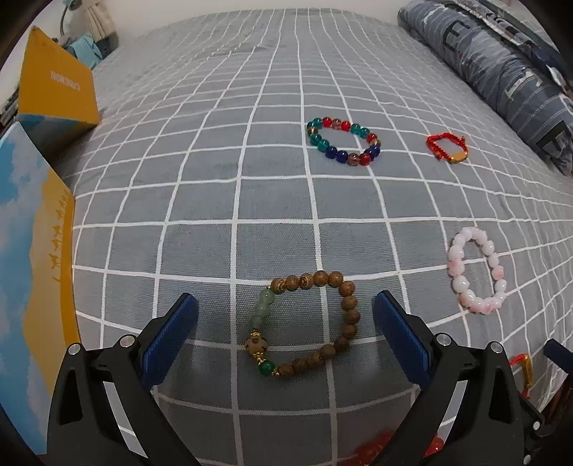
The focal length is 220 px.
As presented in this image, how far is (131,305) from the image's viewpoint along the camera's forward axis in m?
0.108

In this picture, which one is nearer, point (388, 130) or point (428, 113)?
point (388, 130)

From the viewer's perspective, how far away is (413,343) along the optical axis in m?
0.065

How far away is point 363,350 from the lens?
0.099 metres

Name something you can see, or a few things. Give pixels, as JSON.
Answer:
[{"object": "brown wooden bead bracelet", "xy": [307, 325]}]

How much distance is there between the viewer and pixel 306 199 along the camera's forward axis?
0.142m

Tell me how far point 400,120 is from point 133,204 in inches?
10.88

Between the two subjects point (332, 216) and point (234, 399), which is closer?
point (234, 399)

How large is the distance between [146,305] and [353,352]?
0.121 metres

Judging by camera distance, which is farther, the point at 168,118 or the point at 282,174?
the point at 168,118

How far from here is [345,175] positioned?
0.153 metres

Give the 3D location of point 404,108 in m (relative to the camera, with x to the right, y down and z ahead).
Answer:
(0.156, -0.167, 0.222)

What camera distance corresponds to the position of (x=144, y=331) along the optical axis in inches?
2.72

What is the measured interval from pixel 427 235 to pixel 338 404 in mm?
121

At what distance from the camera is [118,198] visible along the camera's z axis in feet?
0.472

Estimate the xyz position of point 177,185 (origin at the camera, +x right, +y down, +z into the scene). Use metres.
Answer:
(-0.080, -0.037, 0.148)

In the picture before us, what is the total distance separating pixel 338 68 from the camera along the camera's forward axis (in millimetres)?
293

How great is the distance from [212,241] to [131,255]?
0.061 m
